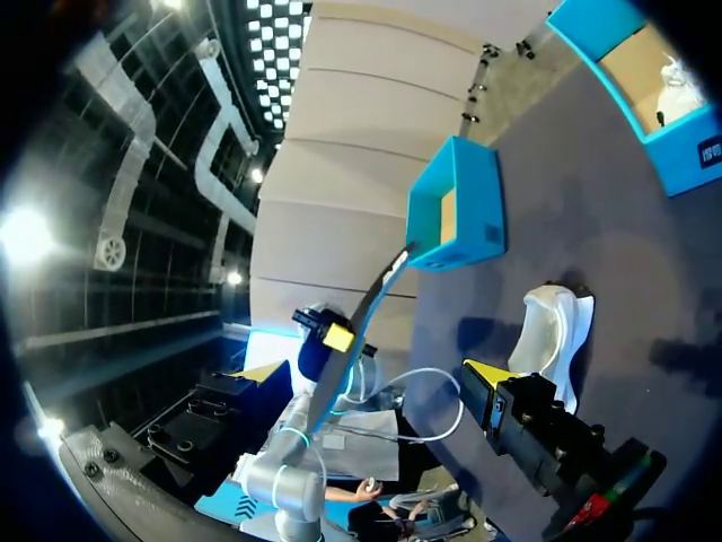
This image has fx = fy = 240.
**between the point at (341, 306) and the point at (466, 208) which is further from camera**
point at (341, 306)

**Depth to the point at (548, 151), please. (Unit: centimeters)**
34.6

**Between the point at (531, 285) and the point at (257, 119), what's closest to the camera?**
point at (531, 285)

**For this image, determine the depth of the point at (433, 145). (Unit: centimeters)**
217.4

**Quick one: depth of the point at (450, 376)? (Unit: centimeters)**
65.9

